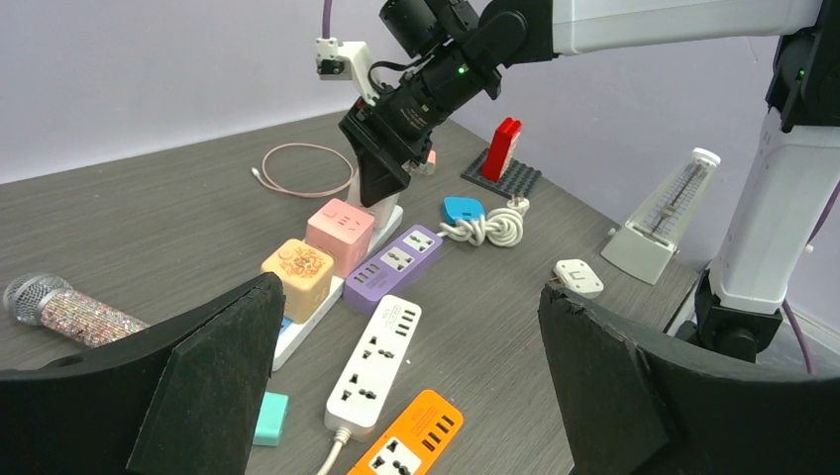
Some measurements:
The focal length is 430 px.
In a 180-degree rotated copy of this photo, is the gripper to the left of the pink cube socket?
yes
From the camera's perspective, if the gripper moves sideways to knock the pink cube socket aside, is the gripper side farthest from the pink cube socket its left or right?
right
